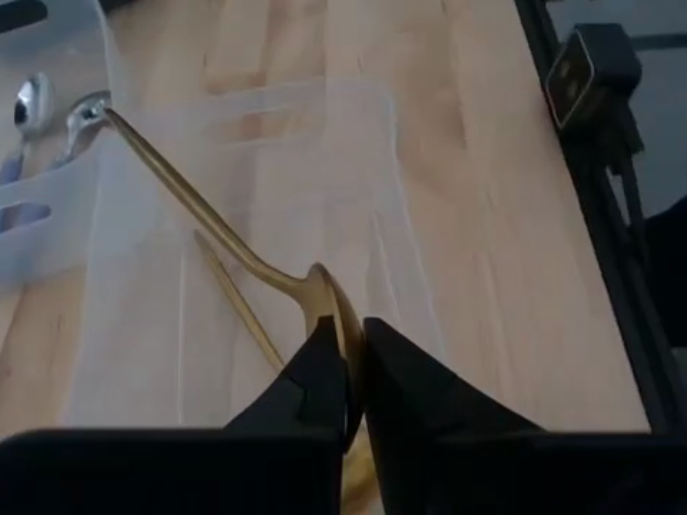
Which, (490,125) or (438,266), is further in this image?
(490,125)

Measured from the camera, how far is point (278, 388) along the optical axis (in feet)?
0.225

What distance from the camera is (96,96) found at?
341mm

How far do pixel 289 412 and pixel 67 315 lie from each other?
248 mm

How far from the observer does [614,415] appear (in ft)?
0.734

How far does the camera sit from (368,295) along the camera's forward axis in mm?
259

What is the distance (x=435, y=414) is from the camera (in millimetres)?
63

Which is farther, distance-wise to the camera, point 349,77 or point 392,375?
point 349,77

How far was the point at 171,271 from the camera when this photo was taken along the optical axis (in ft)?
0.885

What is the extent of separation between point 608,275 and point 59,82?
1.368ft

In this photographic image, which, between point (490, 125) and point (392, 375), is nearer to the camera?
point (392, 375)

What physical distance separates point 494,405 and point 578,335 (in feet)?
0.669

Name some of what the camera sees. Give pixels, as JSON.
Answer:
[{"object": "gold spoon", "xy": [229, 239]}, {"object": "clear tray", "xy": [282, 158]}]

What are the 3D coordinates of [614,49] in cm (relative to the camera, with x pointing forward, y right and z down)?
(27.1, 15.3, -11.8)

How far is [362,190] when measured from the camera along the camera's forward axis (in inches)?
11.64

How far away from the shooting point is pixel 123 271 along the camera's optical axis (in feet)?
0.890

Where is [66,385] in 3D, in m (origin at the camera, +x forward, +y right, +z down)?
(0.237, -0.148, 0.069)

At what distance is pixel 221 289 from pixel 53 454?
0.235 meters
